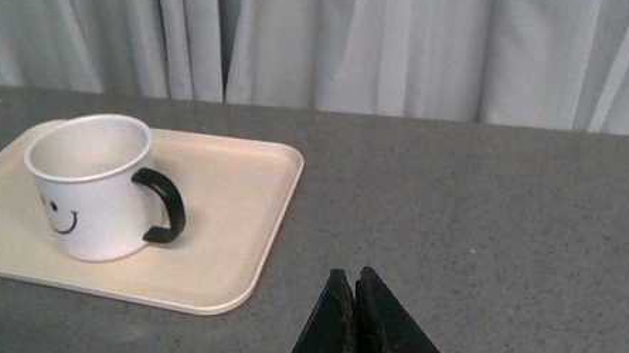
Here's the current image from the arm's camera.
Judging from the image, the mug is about 0.121 metres long.
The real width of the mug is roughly 0.084 metres.
